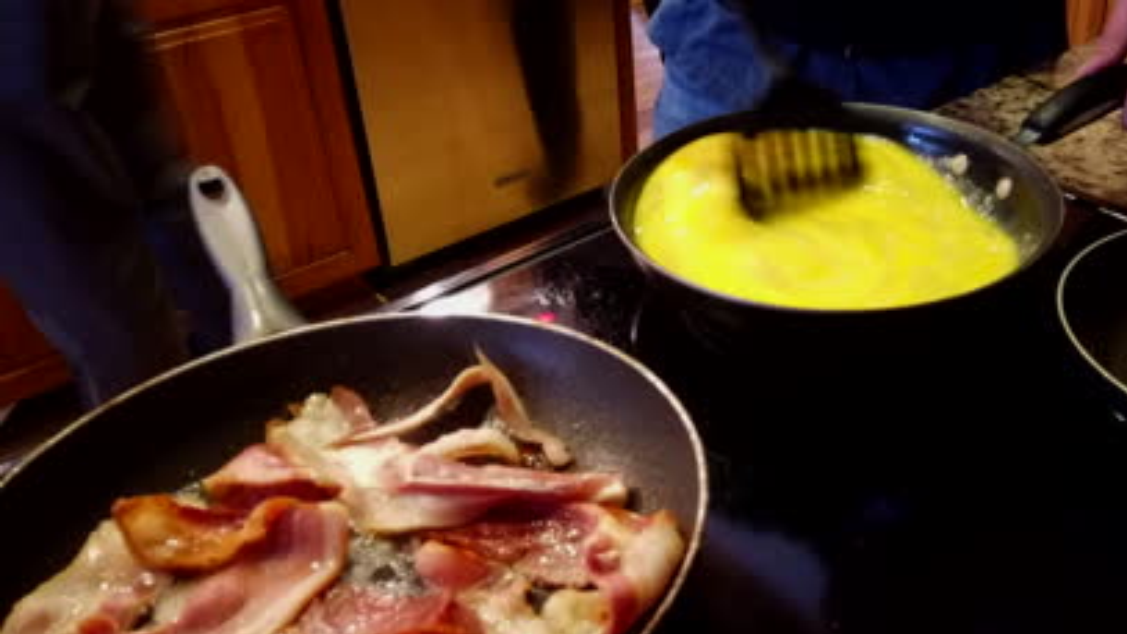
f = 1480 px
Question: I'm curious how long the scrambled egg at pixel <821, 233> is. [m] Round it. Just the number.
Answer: 0.22

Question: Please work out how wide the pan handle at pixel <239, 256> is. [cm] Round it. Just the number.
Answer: 3

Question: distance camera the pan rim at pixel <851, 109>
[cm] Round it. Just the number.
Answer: 92

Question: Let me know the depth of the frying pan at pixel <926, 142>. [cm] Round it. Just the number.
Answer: 91

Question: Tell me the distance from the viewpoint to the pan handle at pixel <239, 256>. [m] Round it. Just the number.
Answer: 0.80

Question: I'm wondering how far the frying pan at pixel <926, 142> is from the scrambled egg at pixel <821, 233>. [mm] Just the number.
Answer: 99

